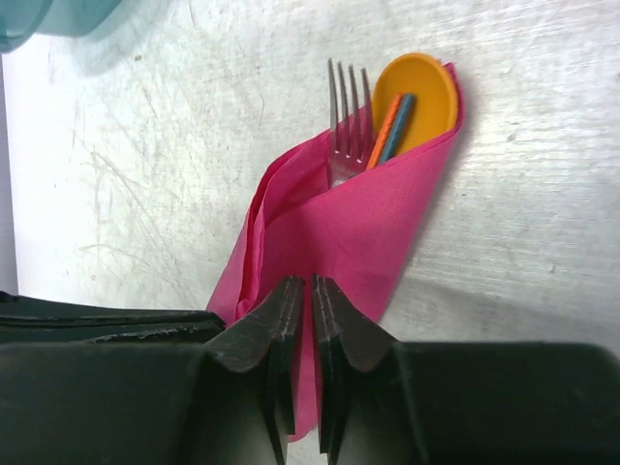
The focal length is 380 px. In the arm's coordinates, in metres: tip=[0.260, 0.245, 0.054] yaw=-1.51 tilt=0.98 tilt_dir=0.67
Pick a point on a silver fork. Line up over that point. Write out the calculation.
Silver fork: at (352, 135)
Spot straight below the gripper: (359, 263)
Error right in the image ≈ -0.011 m
Error up in the image ≈ 0.062 m
Image right, in the arm's axes = (cos(yaw), sin(yaw)) = (cos(-1.51), sin(-1.51)) = (0.061, -0.998)
Image up, in the arm's axes = (-sin(yaw), cos(yaw)) = (0.998, 0.061)
Move = error right * image right + error up * image up = -0.011 * (0.061, -0.998) + 0.062 * (0.998, 0.061) = (0.061, 0.015) m
Target = tip + move = (0.260, 0.245) + (0.061, 0.015) = (0.321, 0.260) m
Length of the move = sqrt(0.061^2 + 0.015^2) = 0.063 m
Already lined up (within 0.02 m)? 0.063 >= 0.02, so no
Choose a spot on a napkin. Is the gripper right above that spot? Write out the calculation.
Napkin: at (350, 232)
Spot straight below the gripper: (359, 263)
Error right in the image ≈ -0.003 m
Error up in the image ≈ 0.015 m
Image right, in the arm's axes = (cos(yaw), sin(yaw)) = (cos(-1.51), sin(-1.51)) = (0.061, -0.998)
Image up, in the arm's axes = (-sin(yaw), cos(yaw)) = (0.998, 0.061)
Move = error right * image right + error up * image up = -0.003 * (0.061, -0.998) + 0.015 * (0.998, 0.061) = (0.015, 0.004) m
Target = tip + move = (0.260, 0.245) + (0.015, 0.004) = (0.275, 0.249) m
Length of the move = sqrt(0.015^2 + 0.004^2) = 0.016 m
Lined up (within 0.02 m)? 0.016 < 0.02, so yes
